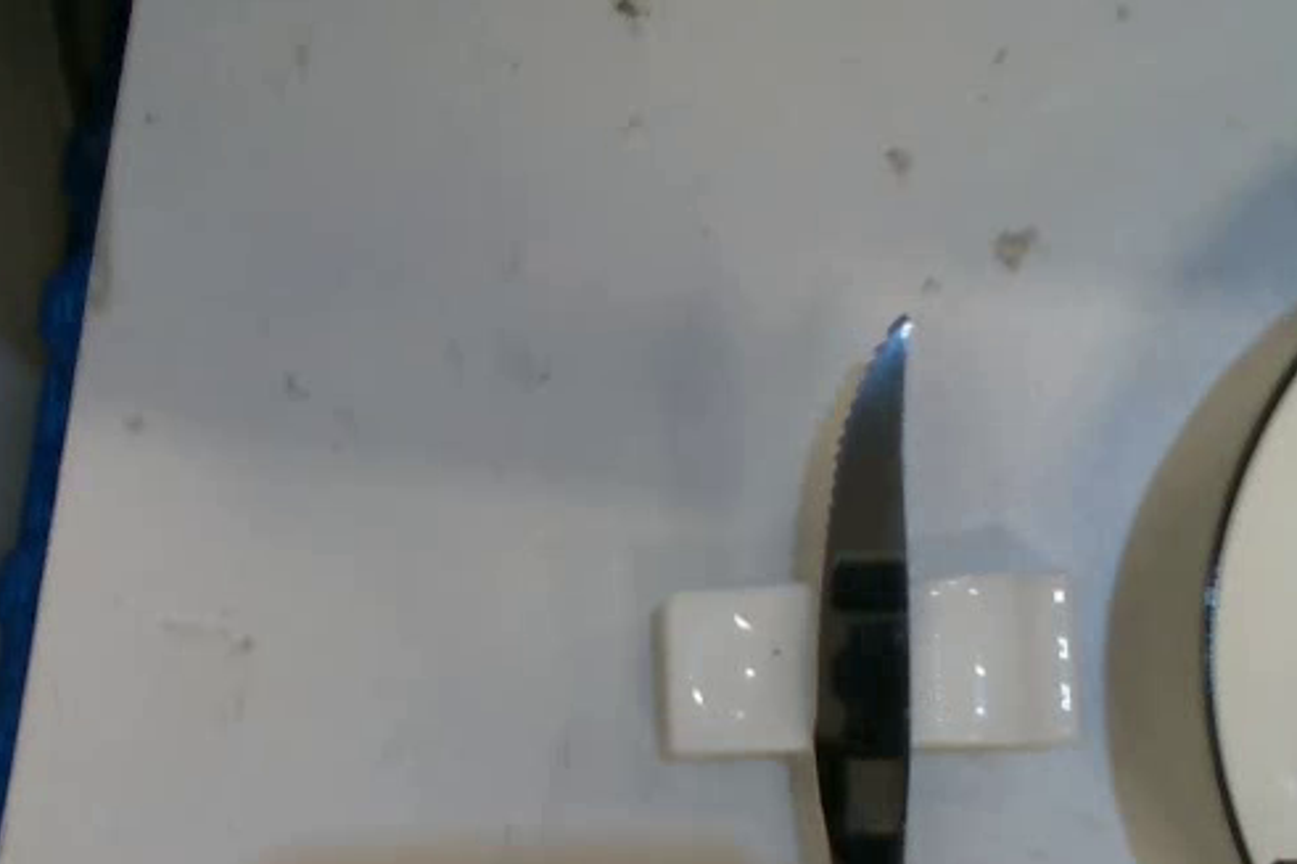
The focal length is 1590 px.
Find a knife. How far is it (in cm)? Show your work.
Position in the image: (862, 733)
Opposite edges: (814, 743), (909, 743)
Size in the image = 909 - 814 = 95 px
Physical size ~ 1.7 cm
Depth = focal length * physical size / size in the image = 1590 * 1.7 / 95 = 28.5 cm
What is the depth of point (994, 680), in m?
0.29
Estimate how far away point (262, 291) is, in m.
0.33
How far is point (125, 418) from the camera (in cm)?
33.5
